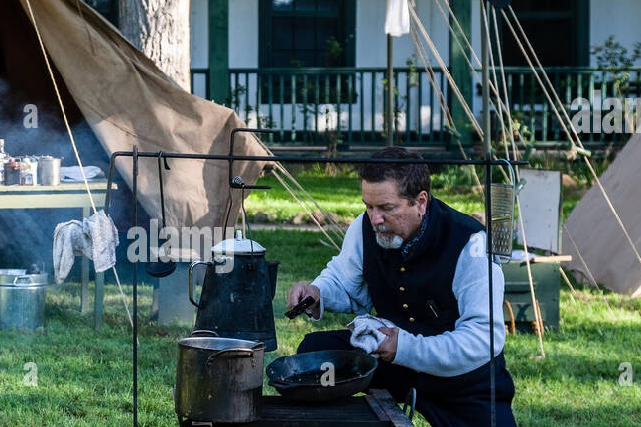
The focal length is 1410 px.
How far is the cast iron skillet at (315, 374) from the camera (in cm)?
453.5
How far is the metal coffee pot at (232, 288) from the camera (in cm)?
451.6
